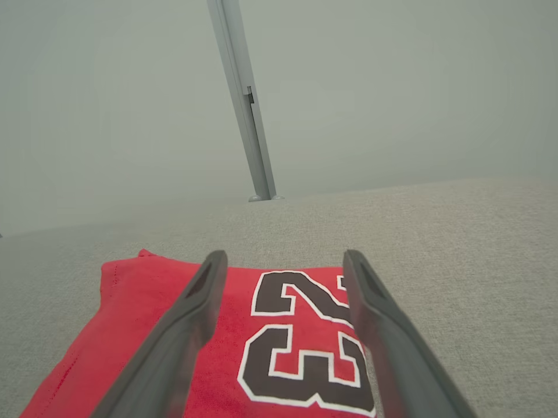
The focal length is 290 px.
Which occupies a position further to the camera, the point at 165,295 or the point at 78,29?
the point at 78,29

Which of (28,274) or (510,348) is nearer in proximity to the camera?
(510,348)

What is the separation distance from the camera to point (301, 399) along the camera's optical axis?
13.3cm

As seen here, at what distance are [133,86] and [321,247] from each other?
633 mm

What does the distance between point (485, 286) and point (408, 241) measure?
7.7 cm

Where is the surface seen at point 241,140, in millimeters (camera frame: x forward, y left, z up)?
(712, 91, 166)

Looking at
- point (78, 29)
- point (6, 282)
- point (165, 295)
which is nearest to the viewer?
point (165, 295)

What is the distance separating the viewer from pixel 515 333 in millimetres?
176

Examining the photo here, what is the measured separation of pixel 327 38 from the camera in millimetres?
578

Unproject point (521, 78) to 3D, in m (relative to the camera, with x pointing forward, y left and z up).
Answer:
(0.550, -0.464, 0.250)

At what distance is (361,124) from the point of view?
640 millimetres

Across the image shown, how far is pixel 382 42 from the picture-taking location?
566 mm

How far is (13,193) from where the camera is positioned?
870 millimetres

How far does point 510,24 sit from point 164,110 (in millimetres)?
718

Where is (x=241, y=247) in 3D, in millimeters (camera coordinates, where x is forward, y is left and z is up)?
(314, 41, -43)

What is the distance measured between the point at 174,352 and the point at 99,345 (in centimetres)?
15.6

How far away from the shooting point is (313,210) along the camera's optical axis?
37.8cm

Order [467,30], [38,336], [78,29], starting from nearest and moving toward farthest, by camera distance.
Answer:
[38,336] < [467,30] < [78,29]

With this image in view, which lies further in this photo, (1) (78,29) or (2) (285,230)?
(1) (78,29)

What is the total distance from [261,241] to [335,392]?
198mm

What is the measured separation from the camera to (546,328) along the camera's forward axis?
176 mm

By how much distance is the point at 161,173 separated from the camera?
30.69 inches

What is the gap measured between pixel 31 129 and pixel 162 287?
0.845m
